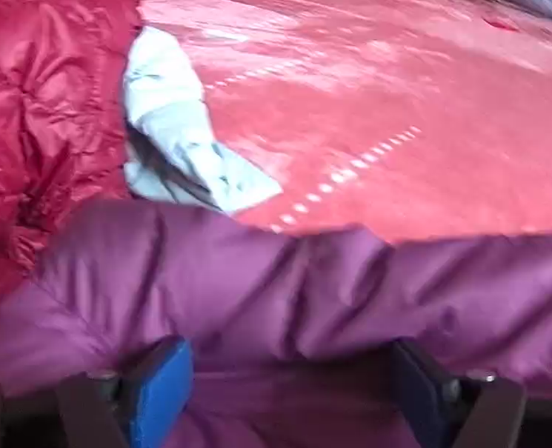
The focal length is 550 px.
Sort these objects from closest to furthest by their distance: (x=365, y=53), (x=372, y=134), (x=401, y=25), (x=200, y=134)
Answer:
1. (x=200, y=134)
2. (x=372, y=134)
3. (x=365, y=53)
4. (x=401, y=25)

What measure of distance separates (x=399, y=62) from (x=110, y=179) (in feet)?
1.521

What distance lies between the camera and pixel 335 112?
0.500 metres

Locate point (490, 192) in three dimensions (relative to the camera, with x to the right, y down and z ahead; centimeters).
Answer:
(16.4, -2.4, 40.0)

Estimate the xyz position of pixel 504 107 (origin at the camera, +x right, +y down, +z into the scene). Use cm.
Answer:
(25.6, -13.1, 57.2)

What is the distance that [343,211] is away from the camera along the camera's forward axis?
35.6cm

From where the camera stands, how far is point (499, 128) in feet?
1.693

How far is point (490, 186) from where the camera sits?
40.9 centimetres

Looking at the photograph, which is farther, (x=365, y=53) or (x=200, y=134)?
(x=365, y=53)

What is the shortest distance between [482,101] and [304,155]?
0.278 metres

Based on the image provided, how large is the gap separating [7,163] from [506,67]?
0.681 m

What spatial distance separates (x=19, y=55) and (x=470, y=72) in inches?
23.11

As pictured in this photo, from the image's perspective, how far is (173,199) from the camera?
0.332 metres

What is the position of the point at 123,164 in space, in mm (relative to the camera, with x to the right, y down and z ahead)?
(-93, -36, 325)

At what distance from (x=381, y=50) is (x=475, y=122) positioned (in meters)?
0.227

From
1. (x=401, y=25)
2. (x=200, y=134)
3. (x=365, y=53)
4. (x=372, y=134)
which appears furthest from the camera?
(x=401, y=25)

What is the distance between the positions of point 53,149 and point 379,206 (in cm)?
21.1

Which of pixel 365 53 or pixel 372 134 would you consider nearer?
pixel 372 134

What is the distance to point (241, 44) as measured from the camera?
668 millimetres

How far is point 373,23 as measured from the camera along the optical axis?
830 mm

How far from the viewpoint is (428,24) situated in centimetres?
88.1

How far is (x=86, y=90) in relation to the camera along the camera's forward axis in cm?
28.2
